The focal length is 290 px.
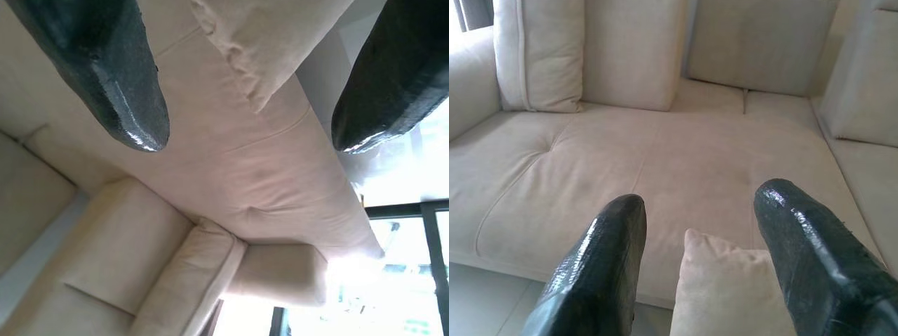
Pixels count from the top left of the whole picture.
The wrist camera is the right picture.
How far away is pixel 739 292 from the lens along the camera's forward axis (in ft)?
1.330

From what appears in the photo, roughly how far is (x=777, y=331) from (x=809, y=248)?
1.364 ft

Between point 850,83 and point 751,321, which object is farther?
point 850,83

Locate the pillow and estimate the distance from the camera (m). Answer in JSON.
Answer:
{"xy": [731, 292], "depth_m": 0.407}

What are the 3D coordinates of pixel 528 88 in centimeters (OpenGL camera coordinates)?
(-43.5, 23.8, -88.0)

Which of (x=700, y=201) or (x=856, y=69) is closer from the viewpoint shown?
(x=700, y=201)

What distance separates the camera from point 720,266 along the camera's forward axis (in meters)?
0.420

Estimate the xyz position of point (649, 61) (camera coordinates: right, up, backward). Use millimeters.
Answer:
(-78, 340, -939)

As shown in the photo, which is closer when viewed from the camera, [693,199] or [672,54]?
[693,199]

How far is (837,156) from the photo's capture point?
3.025 feet

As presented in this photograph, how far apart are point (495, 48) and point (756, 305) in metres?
0.974

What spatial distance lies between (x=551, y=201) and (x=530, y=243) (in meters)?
0.101

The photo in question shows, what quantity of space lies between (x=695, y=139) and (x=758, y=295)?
53.8 cm

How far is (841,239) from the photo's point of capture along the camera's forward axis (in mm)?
63

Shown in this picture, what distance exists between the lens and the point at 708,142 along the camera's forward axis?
2.848 feet

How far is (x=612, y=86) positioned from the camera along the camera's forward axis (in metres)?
0.975

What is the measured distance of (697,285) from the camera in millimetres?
427

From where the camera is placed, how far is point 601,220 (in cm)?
7.6
